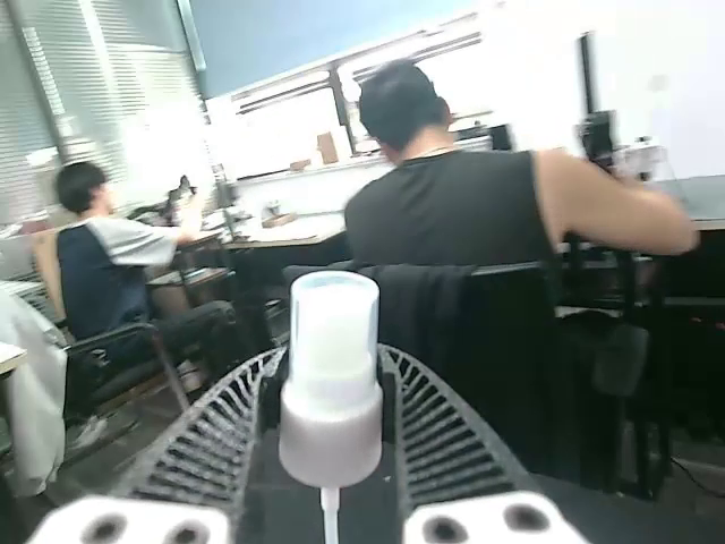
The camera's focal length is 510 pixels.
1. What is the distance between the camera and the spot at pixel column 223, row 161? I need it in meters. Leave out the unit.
3.25
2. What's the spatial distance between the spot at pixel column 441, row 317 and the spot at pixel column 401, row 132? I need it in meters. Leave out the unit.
0.38
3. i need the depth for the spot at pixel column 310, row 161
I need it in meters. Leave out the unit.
2.79
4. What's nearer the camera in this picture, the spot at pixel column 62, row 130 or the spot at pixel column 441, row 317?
spot at pixel column 441, row 317
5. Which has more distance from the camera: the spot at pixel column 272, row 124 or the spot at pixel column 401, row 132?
spot at pixel column 272, row 124
